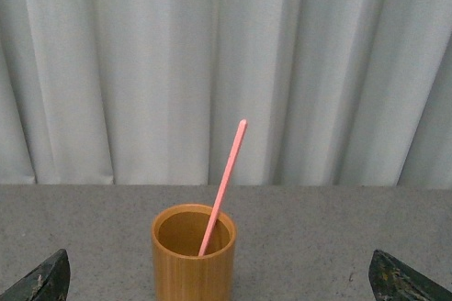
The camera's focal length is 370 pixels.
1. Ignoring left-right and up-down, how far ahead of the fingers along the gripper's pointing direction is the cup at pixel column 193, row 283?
166 millimeters
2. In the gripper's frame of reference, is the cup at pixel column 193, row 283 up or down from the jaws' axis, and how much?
down 183 millimeters
